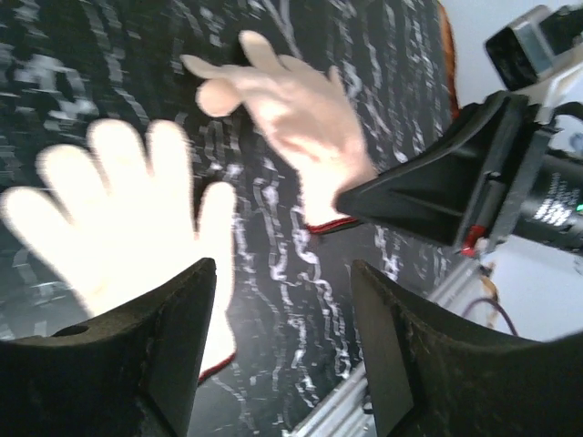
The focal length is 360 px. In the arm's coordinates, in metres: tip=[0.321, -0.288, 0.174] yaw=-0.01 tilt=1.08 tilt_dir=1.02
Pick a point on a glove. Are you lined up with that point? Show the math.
Glove: at (301, 108)
Spot straight below the gripper: (139, 244)
Error right in the picture ≈ 0.084 m
Error up in the picture ≈ 0.098 m
Picture right, in the arm's axes = (cos(yaw), sin(yaw)) = (cos(-0.01), sin(-0.01)) = (1.000, -0.010)
Picture up, in the arm's axes = (-sin(yaw), cos(yaw)) = (0.010, 1.000)
Move = error right × picture right + error up × picture up = 0.084 × (1.000, -0.010) + 0.098 × (0.010, 1.000) = (0.085, 0.097) m
Goal = tip + move = (0.321, -0.288) + (0.085, 0.097) = (0.406, -0.191) m
Length of the move = √(0.085² + 0.097²) = 0.129 m
Lined up (within 0.02 m)? 0.129 ≥ 0.02, so no
